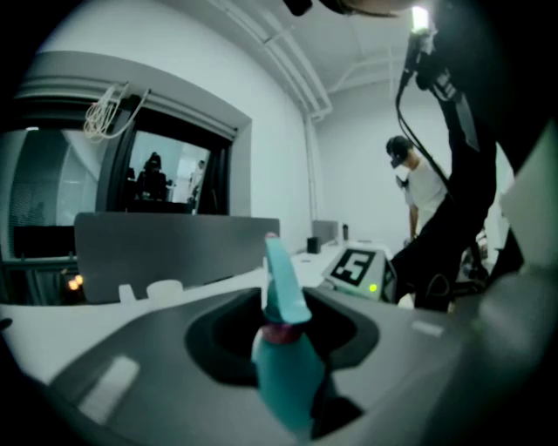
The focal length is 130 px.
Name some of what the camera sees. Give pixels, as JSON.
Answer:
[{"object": "person", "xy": [421, 188]}]

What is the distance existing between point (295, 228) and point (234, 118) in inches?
43.06

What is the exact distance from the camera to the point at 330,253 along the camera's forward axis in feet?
2.967

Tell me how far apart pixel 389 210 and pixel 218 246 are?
6.278ft

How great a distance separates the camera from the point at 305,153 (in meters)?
1.672

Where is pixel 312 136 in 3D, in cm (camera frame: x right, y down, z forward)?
(49.6, -132.3, 175.4)

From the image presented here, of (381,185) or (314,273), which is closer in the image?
(314,273)

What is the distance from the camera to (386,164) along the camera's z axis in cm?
138.6

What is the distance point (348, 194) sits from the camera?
5.602 feet

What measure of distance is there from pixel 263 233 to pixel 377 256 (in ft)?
1.707

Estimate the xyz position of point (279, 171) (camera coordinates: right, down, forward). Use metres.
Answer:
(-0.003, -0.459, 1.109)

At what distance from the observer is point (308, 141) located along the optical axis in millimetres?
1701

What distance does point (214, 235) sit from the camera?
0.428 m

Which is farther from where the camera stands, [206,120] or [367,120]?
[367,120]

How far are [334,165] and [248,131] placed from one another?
143.0 cm

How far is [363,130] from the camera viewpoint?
4.950 ft

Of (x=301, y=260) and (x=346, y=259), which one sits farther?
(x=301, y=260)

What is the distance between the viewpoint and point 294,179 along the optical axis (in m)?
1.344
